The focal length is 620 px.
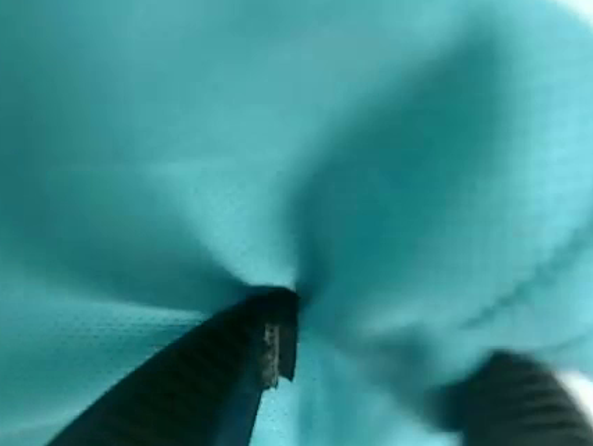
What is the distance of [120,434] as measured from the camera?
89 mm

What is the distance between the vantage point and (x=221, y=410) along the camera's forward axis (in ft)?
0.310

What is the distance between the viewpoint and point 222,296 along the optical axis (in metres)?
0.128

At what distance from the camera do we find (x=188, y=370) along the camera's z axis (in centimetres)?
10.3

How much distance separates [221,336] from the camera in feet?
0.371

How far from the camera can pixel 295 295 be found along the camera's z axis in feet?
0.414

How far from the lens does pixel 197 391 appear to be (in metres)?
0.098

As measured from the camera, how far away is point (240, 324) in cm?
11.7
